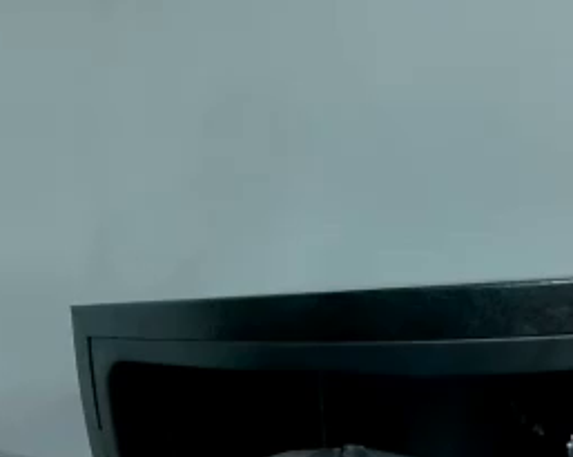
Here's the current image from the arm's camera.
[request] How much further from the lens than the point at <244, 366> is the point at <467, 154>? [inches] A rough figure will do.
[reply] 11 inches behind.
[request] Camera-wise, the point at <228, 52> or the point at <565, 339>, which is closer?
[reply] The point at <565, 339> is the nearer one.
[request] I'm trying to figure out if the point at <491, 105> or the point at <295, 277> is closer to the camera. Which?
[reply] It's the point at <491, 105>.
